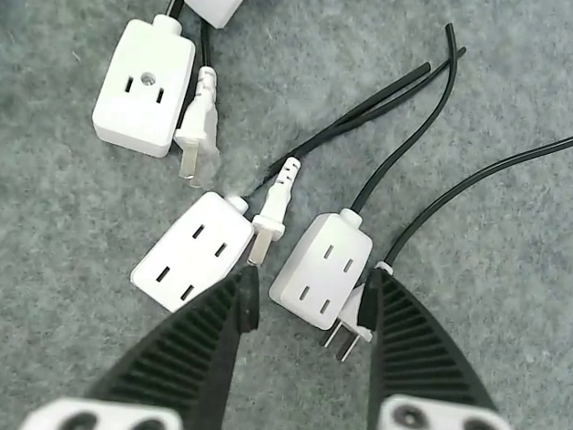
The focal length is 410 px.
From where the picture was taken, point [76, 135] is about 17.2 cm away.
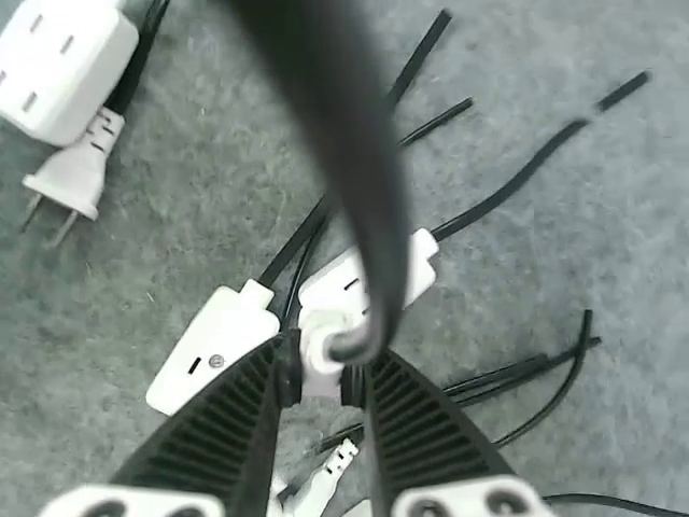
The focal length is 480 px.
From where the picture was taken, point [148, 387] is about 19.2 cm away.
